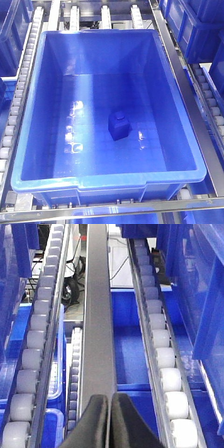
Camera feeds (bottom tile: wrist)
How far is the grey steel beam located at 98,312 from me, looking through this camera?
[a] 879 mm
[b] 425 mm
b
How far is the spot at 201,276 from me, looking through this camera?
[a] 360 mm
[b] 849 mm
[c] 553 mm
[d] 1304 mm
a
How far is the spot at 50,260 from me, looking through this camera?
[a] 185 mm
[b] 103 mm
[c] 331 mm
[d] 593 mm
d
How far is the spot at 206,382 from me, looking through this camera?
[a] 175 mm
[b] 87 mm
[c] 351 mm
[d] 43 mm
c
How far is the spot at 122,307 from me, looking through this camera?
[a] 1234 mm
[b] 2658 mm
a
